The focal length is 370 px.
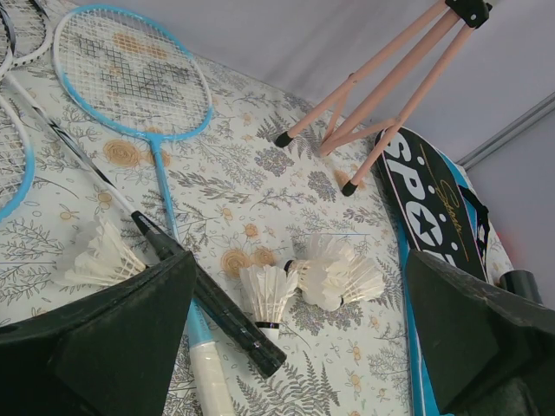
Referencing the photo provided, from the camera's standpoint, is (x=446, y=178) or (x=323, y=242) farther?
(x=446, y=178)

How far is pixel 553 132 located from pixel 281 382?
869mm

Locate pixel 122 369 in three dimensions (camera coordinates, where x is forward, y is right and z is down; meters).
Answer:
(0.093, -0.038, 0.040)

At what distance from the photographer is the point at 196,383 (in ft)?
1.10

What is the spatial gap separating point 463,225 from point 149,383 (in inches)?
29.81

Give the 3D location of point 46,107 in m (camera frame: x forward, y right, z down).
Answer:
(0.420, -0.248, -0.108)

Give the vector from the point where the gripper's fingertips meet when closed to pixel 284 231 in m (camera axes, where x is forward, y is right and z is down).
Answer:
(0.360, 0.002, 0.012)

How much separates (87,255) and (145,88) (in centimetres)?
28.7

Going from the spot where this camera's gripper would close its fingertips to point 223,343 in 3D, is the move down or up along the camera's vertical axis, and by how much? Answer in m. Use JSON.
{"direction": "down", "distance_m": 0.117}

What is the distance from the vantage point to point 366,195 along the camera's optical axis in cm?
66.3

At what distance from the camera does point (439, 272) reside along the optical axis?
112 mm

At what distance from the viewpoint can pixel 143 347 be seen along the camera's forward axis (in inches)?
4.15

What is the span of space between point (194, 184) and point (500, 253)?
738mm

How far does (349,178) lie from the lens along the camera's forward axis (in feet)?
2.17

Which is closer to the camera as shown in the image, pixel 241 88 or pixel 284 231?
pixel 284 231

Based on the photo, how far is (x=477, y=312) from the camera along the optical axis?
0.09 m

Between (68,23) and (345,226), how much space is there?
0.47 metres

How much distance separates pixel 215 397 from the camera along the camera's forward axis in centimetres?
32.8

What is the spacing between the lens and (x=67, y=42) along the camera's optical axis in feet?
1.58

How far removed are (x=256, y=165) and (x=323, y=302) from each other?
234 mm

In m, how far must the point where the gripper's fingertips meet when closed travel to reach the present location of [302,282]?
0.28

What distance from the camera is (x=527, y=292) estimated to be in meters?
0.69

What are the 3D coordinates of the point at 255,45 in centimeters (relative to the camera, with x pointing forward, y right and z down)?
(63.9, -3.6, -27.6)

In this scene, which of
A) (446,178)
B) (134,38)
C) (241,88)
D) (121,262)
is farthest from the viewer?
(446,178)

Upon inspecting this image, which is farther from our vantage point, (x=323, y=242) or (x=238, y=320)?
(x=323, y=242)

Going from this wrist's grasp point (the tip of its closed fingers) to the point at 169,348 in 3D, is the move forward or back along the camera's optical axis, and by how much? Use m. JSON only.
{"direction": "back", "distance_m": 0.025}

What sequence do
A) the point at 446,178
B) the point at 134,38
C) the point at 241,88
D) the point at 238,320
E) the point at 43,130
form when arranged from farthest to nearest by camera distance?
the point at 446,178, the point at 241,88, the point at 134,38, the point at 43,130, the point at 238,320
